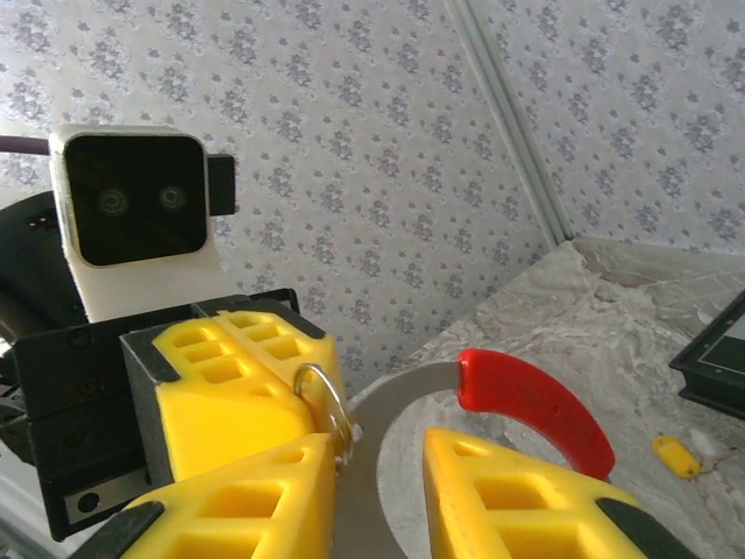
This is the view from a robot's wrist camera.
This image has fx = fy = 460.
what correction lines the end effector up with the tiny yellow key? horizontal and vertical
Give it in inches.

Jog 10.6 in right and 9.5 in down.

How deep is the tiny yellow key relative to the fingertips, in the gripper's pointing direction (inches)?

Around 8.8 in forward.

